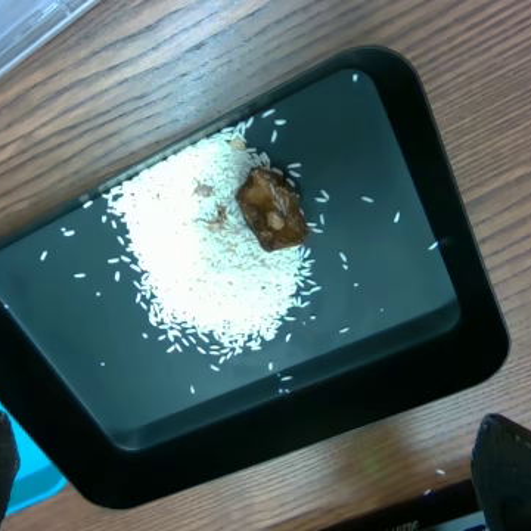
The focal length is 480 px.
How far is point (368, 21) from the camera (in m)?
0.228
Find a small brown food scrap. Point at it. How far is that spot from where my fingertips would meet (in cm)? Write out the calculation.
Where the fingertips would meet: pixel (241, 439), depth: about 9.5 cm
Small brown food scrap: pixel (267, 198), depth: about 24.0 cm
Ahead = object depth - fingertip depth = 24.0 - 9.5 = 14.5 cm
Right of the fingertips: about 1.3 cm
Down from the fingertips: about -6.8 cm
Distance = sqrt(ahead^2 + right^2 + down^2) = sqrt(14.5^2 + 1.3^2 + (-6.8)^2) = 16.1 cm
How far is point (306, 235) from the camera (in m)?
0.246
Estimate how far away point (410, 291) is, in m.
0.281
